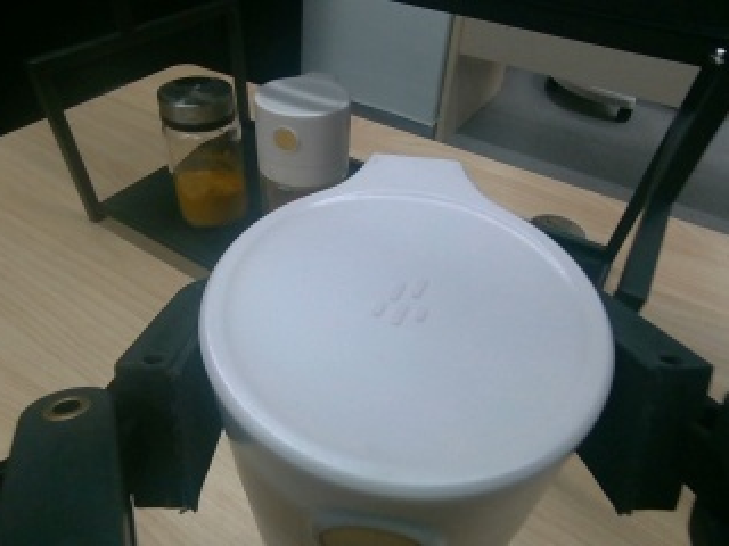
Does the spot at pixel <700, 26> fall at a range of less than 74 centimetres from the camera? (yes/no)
yes
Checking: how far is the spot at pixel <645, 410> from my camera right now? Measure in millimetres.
72
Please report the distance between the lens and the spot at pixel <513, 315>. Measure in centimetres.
7.5
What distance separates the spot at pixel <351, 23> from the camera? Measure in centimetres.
180.0
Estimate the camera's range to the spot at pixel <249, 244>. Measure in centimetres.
8.2
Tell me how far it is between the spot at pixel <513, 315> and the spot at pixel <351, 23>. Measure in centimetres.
195.4
